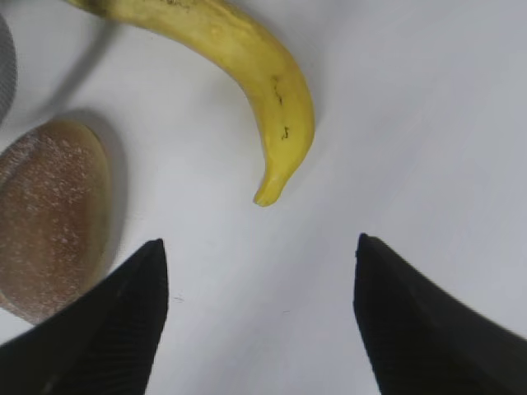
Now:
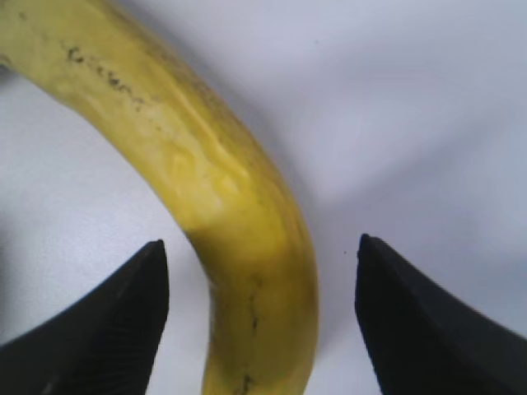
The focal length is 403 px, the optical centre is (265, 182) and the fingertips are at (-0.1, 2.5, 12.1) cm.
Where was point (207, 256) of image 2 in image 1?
[245, 77]
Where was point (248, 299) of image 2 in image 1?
[273, 88]
